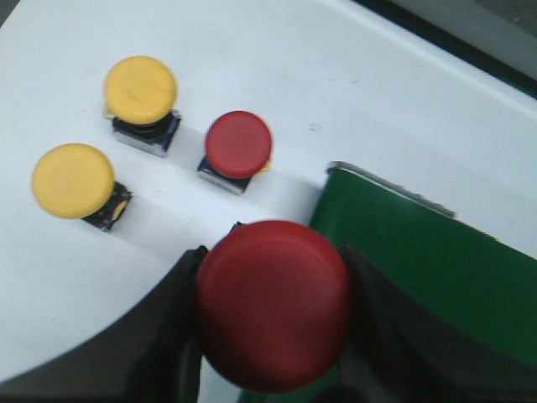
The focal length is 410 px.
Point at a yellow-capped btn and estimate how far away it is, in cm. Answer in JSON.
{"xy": [140, 84], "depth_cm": 21.8}
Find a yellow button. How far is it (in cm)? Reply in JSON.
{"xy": [73, 175], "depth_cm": 20.3}
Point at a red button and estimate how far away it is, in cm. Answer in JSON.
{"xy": [273, 283], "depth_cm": 9.9}
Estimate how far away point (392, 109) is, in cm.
33.2
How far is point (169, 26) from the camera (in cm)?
30.7
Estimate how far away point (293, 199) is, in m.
0.30
